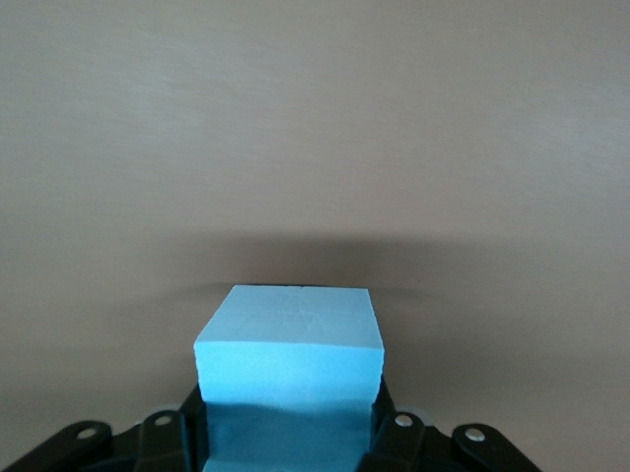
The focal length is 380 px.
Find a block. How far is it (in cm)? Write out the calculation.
Pixel: (289, 358)
Opposite edges: (198, 378), (380, 378)
Apparent size = 380 − 198 = 182 px
Physical size ≈ 6.0 cm
Depth = focal length × physical size / apparent size = 380 × 6.0 / 182 = 12.5 cm
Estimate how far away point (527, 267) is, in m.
0.21
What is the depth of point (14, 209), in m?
0.17
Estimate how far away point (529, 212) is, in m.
0.20
